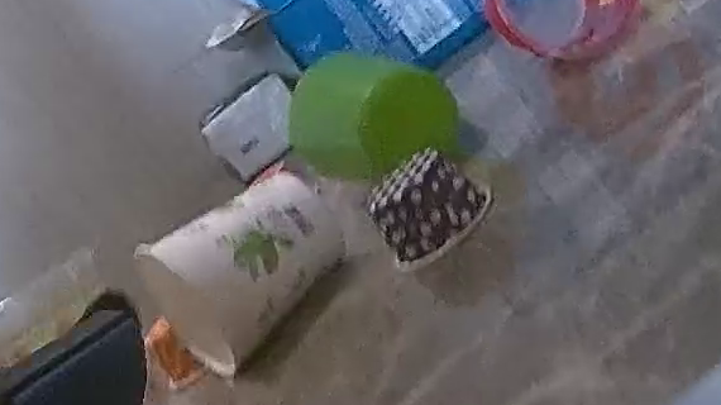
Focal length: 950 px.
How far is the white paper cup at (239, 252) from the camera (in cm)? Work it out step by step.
Real span ≈ 5.7 cm
Edge pixels: (208, 212), (285, 312)
Apparent span = √((285 − 208)² + (312 − 212)²) = 126 px
Distance = focal length × real span / apparent span = 950 × 5.7 / 126 = 43.0 cm
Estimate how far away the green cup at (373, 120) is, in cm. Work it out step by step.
Real span ≈ 6.2 cm
Edge pixels: (365, 179), (382, 57)
Apparent span = √((382 − 365)² + (179 − 57)²) = 123 px
Distance = focal length × real span / apparent span = 950 × 6.2 / 123 = 47.9 cm
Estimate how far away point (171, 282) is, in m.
0.404
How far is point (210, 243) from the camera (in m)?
0.405
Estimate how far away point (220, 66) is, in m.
0.958
